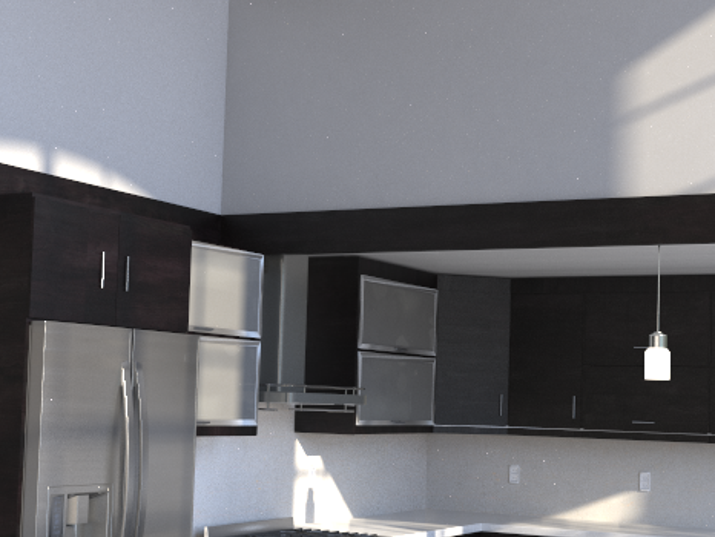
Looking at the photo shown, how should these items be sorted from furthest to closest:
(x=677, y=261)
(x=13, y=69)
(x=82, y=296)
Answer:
(x=677, y=261)
(x=13, y=69)
(x=82, y=296)

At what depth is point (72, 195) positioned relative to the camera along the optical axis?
18.2 ft

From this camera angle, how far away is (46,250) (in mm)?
4530

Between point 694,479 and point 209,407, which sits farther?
point 694,479

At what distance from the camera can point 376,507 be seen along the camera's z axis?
307 inches

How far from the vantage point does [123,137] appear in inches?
231

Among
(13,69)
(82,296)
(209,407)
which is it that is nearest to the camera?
(82,296)

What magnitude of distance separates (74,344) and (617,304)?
3.85 m

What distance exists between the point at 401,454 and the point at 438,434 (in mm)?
373

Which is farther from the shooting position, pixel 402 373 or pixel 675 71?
pixel 402 373

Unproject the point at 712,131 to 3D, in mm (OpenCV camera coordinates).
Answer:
(1406, -543, 5366)

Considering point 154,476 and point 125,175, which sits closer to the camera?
point 154,476

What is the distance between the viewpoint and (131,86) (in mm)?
5917

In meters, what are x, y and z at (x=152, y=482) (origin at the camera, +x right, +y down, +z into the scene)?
(-0.73, 0.77, 4.87)

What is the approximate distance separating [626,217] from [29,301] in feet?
7.88

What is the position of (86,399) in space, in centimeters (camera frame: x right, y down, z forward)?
(-91, 44, 458)

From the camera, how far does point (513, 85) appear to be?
581 cm

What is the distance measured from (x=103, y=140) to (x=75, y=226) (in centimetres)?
116

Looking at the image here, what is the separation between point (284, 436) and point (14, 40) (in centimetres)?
258

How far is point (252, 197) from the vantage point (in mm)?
6403

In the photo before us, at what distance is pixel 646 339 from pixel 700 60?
2376mm

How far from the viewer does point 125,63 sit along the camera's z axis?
588 centimetres

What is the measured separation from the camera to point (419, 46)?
6.05 m
